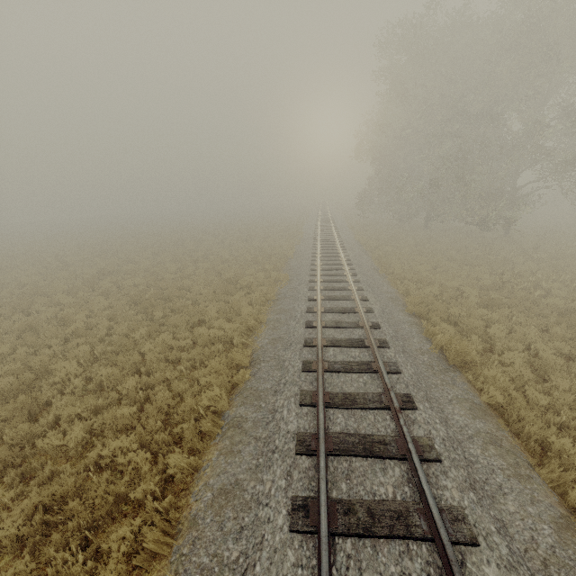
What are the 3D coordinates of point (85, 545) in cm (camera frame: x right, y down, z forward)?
(-320, 406, 454)

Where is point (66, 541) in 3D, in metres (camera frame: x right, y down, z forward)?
(-3.42, 3.90, 4.43)

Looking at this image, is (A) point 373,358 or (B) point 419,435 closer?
(B) point 419,435

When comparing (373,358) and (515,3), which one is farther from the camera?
(515,3)

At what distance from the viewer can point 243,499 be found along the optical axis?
15.1 ft

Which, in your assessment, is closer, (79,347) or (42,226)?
(79,347)

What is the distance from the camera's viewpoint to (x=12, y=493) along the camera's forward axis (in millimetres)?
4910

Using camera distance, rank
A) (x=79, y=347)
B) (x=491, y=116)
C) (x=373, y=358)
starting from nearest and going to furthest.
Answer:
(x=373, y=358), (x=79, y=347), (x=491, y=116)

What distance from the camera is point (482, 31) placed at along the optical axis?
21.4 m

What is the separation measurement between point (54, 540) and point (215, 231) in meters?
31.9

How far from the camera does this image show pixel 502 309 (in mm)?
11086

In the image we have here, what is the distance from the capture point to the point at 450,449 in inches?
204

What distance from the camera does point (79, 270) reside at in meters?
19.9

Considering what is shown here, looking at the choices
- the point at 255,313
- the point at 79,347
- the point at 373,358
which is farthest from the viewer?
the point at 255,313

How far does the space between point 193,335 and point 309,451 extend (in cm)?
643

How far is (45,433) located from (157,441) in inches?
113

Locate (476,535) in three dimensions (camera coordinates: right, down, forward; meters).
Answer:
(2.55, 3.35, 3.90)

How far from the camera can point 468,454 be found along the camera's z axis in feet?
17.1
